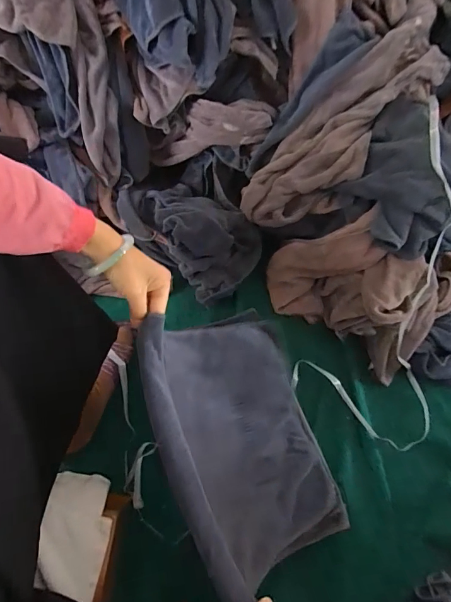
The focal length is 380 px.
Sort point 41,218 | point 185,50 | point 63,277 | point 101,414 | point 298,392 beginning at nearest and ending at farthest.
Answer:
1. point 41,218
2. point 63,277
3. point 185,50
4. point 101,414
5. point 298,392

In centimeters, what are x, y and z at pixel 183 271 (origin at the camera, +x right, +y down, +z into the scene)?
(-7.4, -5.2, 65.8)

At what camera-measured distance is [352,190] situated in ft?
2.014

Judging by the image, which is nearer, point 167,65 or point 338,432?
point 167,65

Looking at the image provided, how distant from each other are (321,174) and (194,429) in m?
0.437

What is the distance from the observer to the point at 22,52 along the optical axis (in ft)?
1.842

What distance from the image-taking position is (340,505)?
1.892 ft

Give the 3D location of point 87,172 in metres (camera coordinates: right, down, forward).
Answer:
(-0.236, -0.221, 0.624)

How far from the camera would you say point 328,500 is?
0.569 meters

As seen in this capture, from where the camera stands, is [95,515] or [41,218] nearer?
[41,218]

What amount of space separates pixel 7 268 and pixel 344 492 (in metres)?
0.585

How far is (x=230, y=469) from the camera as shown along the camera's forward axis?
1.774ft

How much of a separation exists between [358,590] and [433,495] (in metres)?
0.185

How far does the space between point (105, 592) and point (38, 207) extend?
0.525 m

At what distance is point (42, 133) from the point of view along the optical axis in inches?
24.14

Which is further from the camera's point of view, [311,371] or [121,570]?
[311,371]

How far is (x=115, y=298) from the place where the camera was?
0.698 m

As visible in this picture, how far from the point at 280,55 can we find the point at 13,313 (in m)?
0.580

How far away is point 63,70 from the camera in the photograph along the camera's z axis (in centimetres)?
56.5

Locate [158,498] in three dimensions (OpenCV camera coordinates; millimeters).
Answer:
(-107, 309, 595)

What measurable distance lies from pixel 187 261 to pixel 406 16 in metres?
0.586

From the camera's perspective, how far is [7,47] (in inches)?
21.97

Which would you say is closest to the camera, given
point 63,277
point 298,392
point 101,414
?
point 63,277
